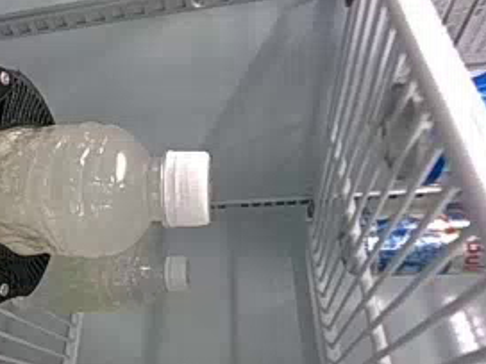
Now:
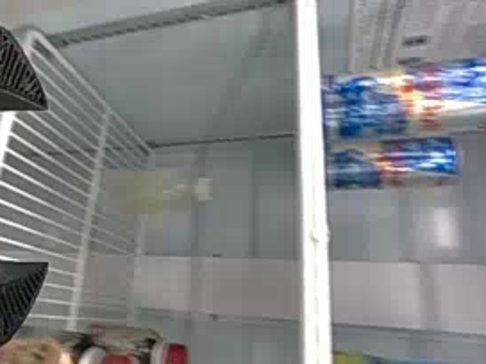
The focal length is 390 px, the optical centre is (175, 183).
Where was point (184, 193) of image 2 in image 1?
[146, 280]
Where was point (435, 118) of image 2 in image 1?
out of view
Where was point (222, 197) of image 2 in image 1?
[190, 285]
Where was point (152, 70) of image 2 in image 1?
[107, 96]
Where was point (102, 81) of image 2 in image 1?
hidden
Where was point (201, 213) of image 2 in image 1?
[161, 307]
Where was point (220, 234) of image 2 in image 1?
[189, 339]
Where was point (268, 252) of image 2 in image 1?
out of view
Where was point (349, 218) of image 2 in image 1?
[364, 315]
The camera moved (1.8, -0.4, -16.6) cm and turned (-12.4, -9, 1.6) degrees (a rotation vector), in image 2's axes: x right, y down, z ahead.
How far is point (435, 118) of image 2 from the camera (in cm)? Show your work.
Match in image 1: out of view, so can't triangulate
Estimated depth ≈ 27.4 cm
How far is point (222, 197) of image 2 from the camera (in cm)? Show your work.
Match in image 1: (190, 285)
Lens distortion: small
With the camera's turn undone = (190, 285) rotated by (12.4, 9, -1.6) degrees = (253, 198)
Disparity in x = 253 - 222 = 31 px
Pixels from centre = 253 - 175 = 78 px
Depth = (focal length × move right - pixels from centre × move ahead) / disparity = (390 × 1.8 - 78 × (-16.6)) / 31 = (702 - (-1294.8)) / 31 = 1996.8 / 31 = 64.4 cm
